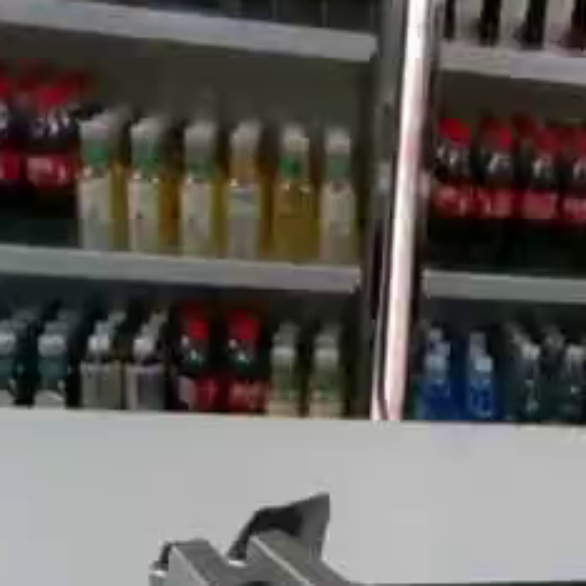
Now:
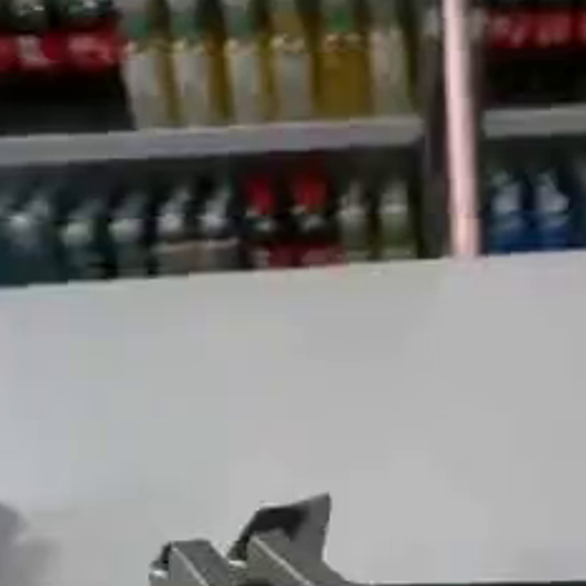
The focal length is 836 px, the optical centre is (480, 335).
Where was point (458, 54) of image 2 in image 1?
[405, 215]
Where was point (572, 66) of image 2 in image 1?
[510, 238]
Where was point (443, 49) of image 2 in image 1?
[392, 208]
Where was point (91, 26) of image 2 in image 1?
[52, 147]
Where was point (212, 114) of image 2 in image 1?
[159, 243]
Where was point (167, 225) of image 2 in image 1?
[96, 344]
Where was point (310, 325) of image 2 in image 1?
[221, 475]
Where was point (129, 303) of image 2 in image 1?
[43, 433]
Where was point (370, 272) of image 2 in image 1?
[289, 426]
